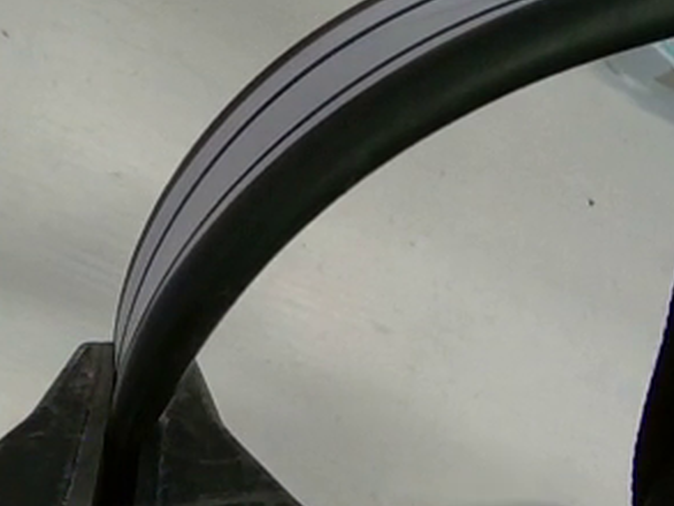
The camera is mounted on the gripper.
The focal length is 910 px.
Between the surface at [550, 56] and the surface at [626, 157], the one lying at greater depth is the surface at [626, 157].
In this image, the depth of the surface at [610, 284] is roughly 50.4 cm.
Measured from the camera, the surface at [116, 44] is 39.1 cm away.
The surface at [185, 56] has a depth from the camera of 40.5 cm.
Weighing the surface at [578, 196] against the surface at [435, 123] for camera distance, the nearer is the surface at [435, 123].
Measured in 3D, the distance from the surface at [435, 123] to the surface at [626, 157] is 44.3 cm.
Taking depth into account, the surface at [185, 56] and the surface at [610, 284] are 25.4 cm apart.
